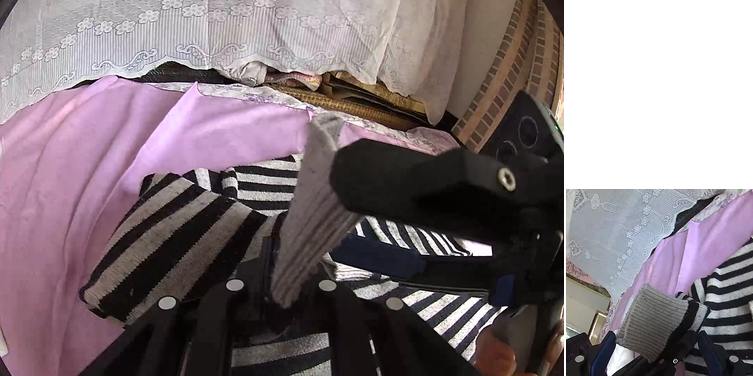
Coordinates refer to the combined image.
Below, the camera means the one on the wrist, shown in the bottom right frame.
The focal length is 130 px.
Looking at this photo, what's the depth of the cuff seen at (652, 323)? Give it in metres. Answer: 0.123
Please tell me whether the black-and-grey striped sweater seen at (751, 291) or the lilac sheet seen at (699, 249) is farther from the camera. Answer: lilac sheet
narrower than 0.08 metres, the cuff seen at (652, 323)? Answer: yep
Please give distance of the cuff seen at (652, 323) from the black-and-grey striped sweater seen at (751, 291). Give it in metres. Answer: 0.152
